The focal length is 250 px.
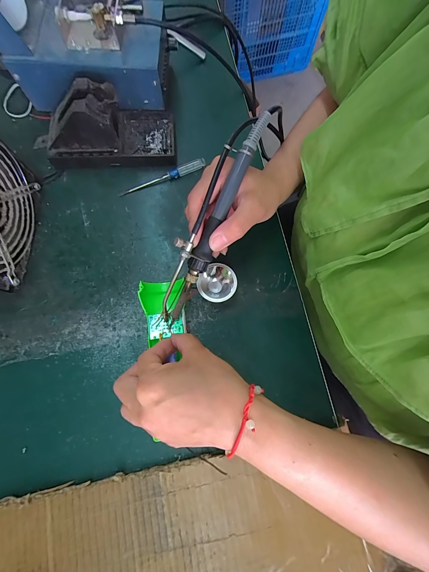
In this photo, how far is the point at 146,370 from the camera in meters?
0.19

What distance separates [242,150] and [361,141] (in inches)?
3.73

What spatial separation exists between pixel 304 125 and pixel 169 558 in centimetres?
48.5

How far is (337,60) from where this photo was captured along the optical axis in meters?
0.25

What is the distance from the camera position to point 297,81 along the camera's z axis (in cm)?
130.0

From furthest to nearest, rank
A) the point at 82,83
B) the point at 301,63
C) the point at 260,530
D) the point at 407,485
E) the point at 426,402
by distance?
the point at 301,63
the point at 82,83
the point at 260,530
the point at 407,485
the point at 426,402

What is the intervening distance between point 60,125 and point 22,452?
370 mm

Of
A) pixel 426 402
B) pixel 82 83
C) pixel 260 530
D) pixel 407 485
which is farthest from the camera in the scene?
pixel 82 83

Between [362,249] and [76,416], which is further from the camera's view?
[76,416]

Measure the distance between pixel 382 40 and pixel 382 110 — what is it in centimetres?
4.8

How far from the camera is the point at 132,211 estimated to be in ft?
1.08

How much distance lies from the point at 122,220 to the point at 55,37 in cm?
22.6

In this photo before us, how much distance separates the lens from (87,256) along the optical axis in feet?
1.03

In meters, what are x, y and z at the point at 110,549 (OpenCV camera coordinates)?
(-0.098, 0.249, 0.238)

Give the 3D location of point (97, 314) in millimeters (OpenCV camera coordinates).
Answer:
(-138, 33, 299)

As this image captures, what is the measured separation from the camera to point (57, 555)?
0.779 feet

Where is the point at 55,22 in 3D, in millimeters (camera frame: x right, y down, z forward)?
(-189, -313, 299)

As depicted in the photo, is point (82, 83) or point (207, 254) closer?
point (207, 254)

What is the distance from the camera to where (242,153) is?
0.22m

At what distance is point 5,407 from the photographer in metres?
0.27

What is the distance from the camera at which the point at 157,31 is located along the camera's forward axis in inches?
12.25

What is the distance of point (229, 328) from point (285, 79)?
5.041 ft
